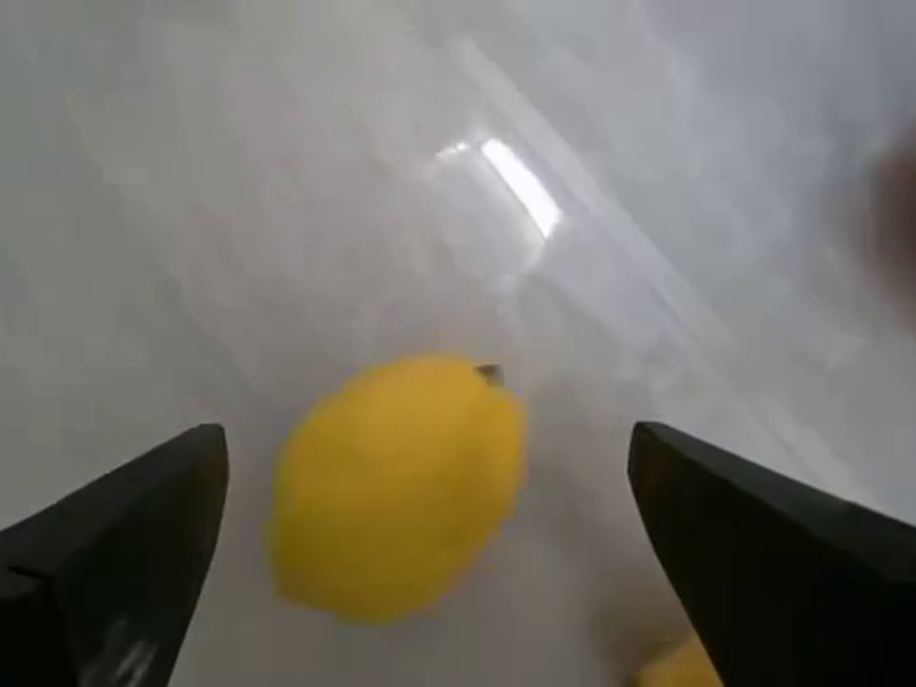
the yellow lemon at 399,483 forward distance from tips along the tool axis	0.03 meters
